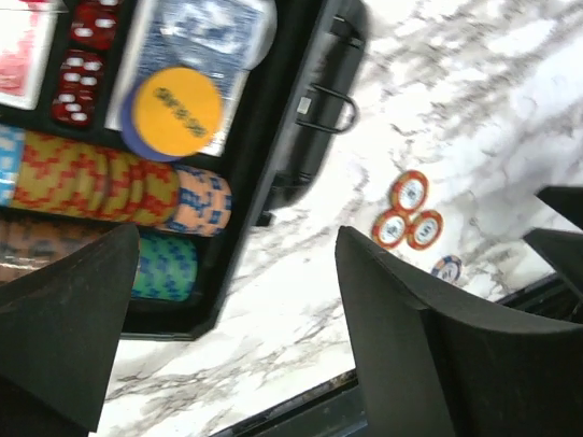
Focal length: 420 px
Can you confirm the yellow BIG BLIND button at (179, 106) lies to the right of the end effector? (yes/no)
No
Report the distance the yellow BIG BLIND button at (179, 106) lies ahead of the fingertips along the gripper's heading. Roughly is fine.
9 centimeters
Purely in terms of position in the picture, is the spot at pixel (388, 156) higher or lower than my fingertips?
Higher
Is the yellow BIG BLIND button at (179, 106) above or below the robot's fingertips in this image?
Above
